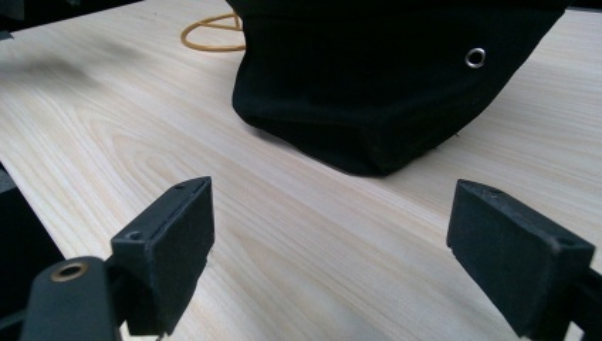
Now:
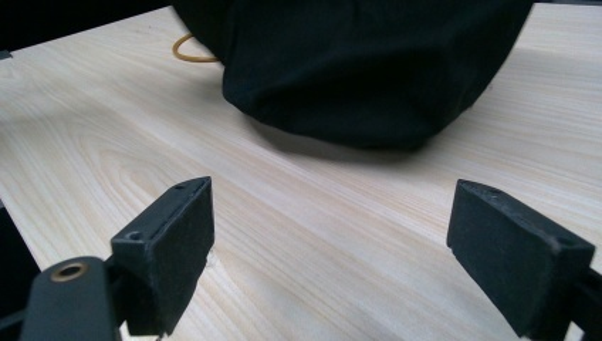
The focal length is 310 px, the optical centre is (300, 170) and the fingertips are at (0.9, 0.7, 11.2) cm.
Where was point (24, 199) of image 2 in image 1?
[39, 182]
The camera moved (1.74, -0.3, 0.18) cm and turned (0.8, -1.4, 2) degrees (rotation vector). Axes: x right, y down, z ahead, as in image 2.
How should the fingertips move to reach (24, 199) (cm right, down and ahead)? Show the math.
Match in image 1: (39, 182)
Lens distortion: small
With the camera's turn undone = (39, 182) rotated by (-0.8, 1.4, -2) degrees = (52, 195)
Shift in x = 52 - 24 = 28 px
Pixels from centre = 52 - 300 = -248 px
Depth = (focal length * move right - pixels from centre * move ahead) / shift = (310 * 1.74 - (-248) * 0.18) / 28 = (539.4 - (-44.64)) / 28 = 584.04 / 28 = 20.9 cm
Right of the camera: about -18.8 cm
Down from the camera: about 2.0 cm
Offset = (right, down, depth) - fingertips = (-18.8, 2.0, 20.9) - (0.9, 0.7, 11.2) = (-19.7, 1.3, 9.7) cm
Would the fingertips close on that exact spot? no
